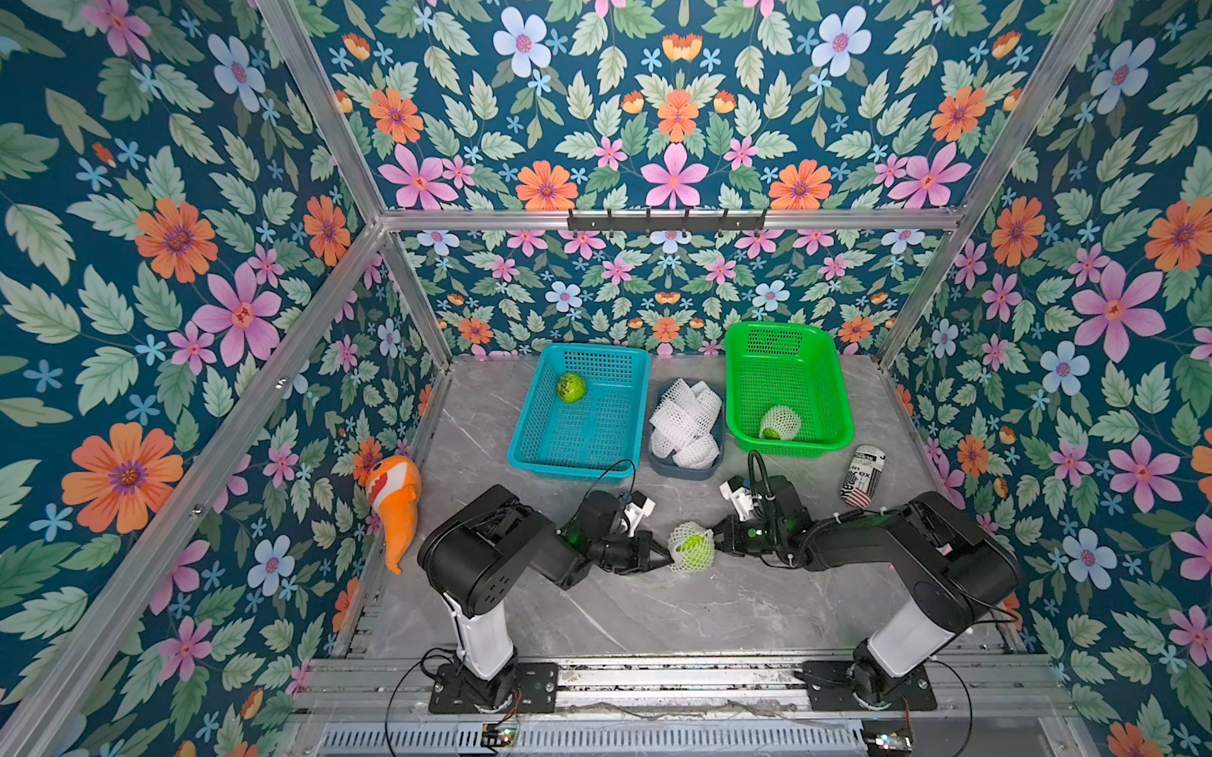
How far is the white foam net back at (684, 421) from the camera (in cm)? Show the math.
Opposite edges: (683, 463), (685, 379)
Physical size ≈ 19.7 cm
Apparent size = sqrt((685 - 683)^2 + (463 - 379)^2) = 84 px
Focal length ≈ 460 px
Distance from the camera = focal length * physical size / apparent size = 460 * 19.7 / 84 = 107.9 cm
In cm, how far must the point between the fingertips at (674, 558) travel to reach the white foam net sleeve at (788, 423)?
37.7
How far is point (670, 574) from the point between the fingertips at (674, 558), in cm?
3.0
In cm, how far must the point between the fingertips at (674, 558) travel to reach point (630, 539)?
10.4
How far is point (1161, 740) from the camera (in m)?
0.612
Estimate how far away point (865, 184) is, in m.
0.908
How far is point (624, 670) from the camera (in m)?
0.779
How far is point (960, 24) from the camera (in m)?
0.714
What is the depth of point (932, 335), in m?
1.088
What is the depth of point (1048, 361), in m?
0.780
